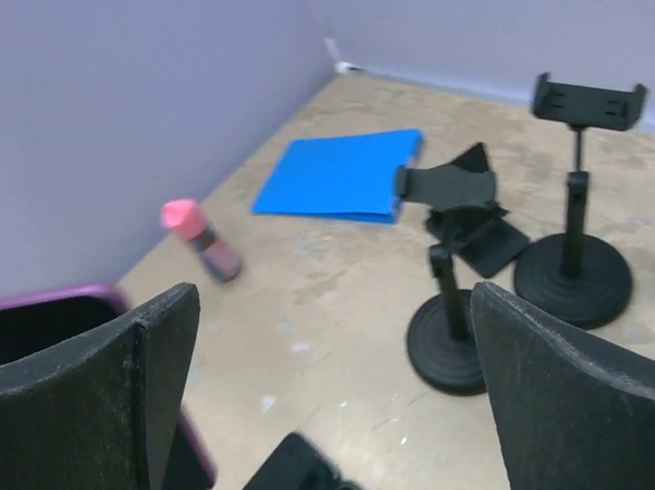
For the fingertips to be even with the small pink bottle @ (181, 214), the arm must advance 290 millimeters.
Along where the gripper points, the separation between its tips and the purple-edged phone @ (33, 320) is 23 millimeters.
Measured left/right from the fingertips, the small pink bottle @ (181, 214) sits 179 millimeters to the left.
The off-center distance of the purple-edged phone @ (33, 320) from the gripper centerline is 133 millimeters to the left.
